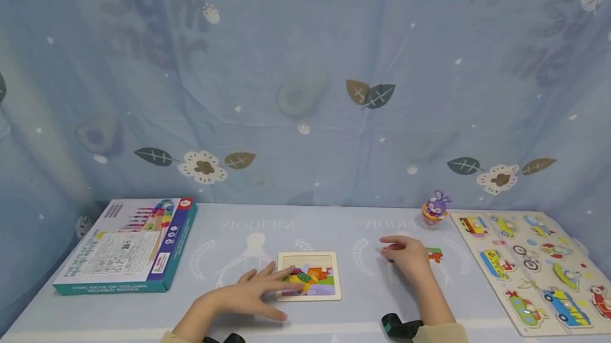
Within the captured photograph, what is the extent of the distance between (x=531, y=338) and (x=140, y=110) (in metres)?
0.765

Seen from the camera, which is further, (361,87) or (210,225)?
(210,225)

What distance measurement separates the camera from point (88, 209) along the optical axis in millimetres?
701

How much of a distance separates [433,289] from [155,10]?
0.597 meters

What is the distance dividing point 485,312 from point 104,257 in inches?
25.59

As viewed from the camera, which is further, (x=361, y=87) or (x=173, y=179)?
(x=173, y=179)

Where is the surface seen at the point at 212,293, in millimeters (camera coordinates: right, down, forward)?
(-131, 191, 431)

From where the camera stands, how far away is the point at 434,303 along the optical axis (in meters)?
0.426

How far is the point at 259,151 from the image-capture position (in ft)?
2.048

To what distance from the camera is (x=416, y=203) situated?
0.698m

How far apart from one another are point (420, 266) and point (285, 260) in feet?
0.785

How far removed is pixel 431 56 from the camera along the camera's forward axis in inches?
19.80

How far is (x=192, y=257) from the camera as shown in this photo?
576mm

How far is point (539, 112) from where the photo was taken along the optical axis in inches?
21.91

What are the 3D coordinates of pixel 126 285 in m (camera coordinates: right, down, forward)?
(-0.290, 0.206, 0.500)

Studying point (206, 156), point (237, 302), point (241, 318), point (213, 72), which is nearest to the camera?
point (237, 302)

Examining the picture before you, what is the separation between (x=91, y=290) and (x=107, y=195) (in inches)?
10.80

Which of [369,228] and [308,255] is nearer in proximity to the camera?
[308,255]

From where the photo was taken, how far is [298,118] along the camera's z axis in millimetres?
571

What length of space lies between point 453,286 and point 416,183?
24.4 cm

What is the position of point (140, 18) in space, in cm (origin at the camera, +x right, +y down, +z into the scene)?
(-23.6, -24.2, 47.4)

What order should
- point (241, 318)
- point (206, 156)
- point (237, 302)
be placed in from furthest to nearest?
point (206, 156)
point (241, 318)
point (237, 302)

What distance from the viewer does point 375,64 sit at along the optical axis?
510 millimetres
